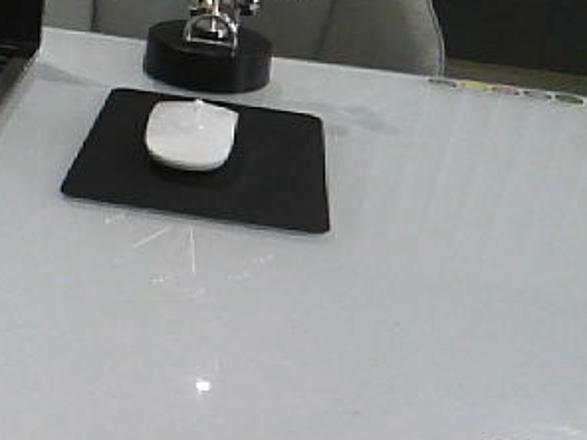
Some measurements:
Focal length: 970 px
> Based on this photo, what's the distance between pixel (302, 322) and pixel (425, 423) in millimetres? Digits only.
85
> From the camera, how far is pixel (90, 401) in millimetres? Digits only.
400
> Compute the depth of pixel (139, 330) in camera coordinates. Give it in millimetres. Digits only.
456
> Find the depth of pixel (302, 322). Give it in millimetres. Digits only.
489
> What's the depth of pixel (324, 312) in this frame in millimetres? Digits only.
503
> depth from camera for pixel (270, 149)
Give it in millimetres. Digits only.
686
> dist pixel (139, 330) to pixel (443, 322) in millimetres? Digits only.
159
